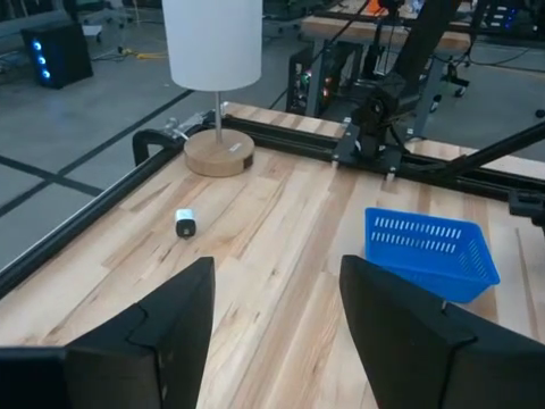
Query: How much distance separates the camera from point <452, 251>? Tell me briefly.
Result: Point <452, 251> sits about 55.5 centimeters away.
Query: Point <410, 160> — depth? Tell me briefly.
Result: Estimated at 75.0 centimeters.
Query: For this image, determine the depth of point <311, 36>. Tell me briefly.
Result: 197.1 centimeters.
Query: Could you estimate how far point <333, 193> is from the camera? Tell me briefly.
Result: The depth is 67.8 centimeters.
